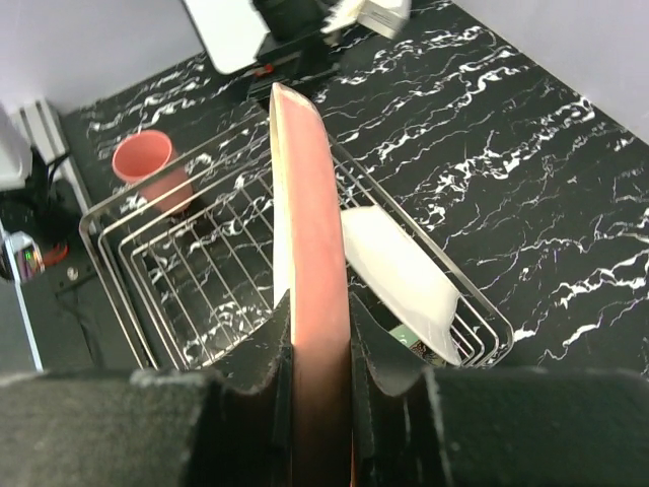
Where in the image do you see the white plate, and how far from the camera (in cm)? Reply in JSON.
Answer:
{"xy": [401, 279], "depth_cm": 32.1}

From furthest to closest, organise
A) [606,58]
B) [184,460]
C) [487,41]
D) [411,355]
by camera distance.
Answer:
1. [487,41]
2. [606,58]
3. [411,355]
4. [184,460]

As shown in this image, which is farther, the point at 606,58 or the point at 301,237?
the point at 606,58

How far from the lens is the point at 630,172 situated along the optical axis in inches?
21.75

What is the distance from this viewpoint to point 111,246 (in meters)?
0.570

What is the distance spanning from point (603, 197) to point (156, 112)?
71.4 centimetres

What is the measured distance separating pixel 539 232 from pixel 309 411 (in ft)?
1.717

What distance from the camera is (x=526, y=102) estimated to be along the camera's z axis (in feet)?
2.051

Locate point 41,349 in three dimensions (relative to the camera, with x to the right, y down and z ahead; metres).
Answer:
(-0.374, 0.132, 0.511)

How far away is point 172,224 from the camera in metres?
0.582

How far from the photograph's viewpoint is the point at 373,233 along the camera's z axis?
33.4 centimetres

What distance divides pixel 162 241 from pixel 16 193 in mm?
177

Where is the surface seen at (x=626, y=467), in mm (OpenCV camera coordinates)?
(22, 16, 29)

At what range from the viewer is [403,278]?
12.70 inches

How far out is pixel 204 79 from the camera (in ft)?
2.341

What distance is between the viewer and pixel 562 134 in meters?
0.592

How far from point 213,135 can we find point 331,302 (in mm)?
618

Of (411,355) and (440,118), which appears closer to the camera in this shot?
(411,355)
